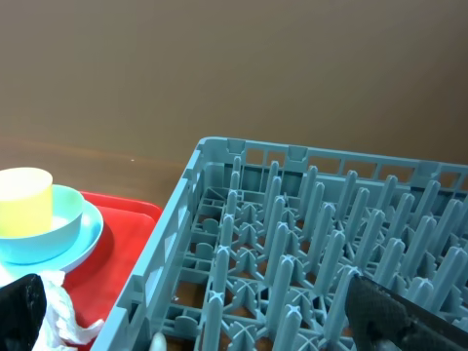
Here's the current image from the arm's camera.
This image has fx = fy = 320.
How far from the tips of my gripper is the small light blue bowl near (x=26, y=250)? 0.292 m
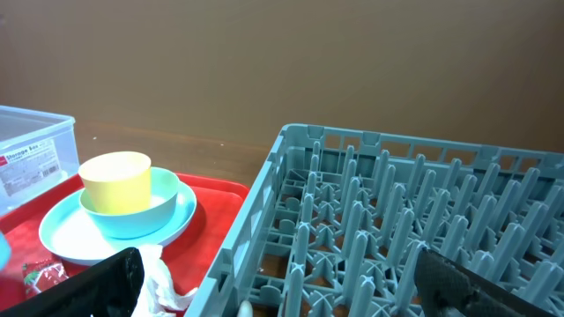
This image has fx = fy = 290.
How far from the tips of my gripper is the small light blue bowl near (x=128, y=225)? 0.292 m
